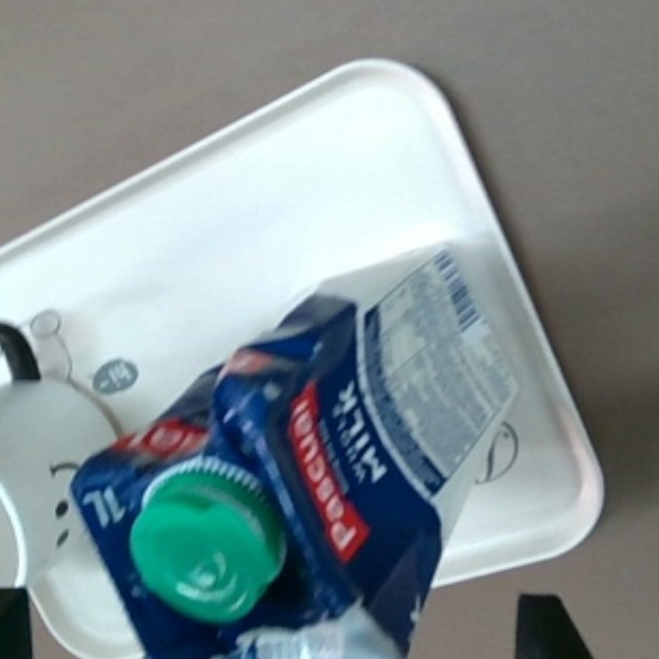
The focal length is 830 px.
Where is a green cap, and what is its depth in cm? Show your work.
Location: (205, 534)
Opposite edges: (179, 610), (239, 471)
Apparent size = sqrt((239 - 179)^2 + (610 - 471)^2) = 151 px
Actual size ≈ 3.3 cm
Distance from the camera = focal length * actual size / apparent size = 830 * 3.3 / 151 = 18.1 cm
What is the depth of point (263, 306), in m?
0.37
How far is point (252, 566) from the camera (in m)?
0.17
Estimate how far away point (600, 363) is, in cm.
33.1
